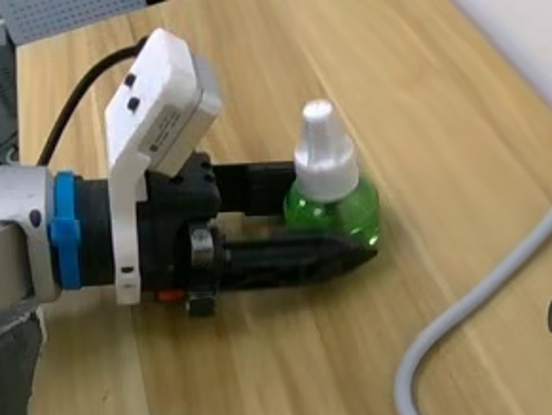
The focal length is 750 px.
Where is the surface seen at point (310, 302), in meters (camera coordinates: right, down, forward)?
(0.017, 0.048, 0.370)

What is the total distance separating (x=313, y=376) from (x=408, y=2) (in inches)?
12.34

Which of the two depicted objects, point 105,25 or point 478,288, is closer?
point 478,288

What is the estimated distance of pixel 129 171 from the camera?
314mm

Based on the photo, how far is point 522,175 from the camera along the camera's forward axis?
0.403 m

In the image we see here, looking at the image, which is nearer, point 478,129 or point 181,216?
point 181,216

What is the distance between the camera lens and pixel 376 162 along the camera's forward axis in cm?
43.2

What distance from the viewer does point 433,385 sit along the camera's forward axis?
0.326m

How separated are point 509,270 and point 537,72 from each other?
5.86 inches

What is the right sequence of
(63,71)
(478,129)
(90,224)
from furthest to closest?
(63,71), (478,129), (90,224)

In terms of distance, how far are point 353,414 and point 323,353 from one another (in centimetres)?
3.5

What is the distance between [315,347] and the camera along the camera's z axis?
1.152ft

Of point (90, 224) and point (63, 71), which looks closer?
point (90, 224)

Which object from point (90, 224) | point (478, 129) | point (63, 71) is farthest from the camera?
point (63, 71)

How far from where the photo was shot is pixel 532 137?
0.422 m

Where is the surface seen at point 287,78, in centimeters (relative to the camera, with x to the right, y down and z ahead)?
(0.7, -8.6, 50.6)

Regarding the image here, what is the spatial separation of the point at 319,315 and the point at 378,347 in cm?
3.5

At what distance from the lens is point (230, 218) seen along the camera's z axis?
40.5 centimetres

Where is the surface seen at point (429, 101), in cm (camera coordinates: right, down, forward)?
(9.3, -6.4, 46.1)

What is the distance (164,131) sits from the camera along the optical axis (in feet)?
1.006

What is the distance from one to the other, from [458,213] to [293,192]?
0.294 ft

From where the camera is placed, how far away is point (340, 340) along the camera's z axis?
352 mm

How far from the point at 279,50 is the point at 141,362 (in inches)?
10.35
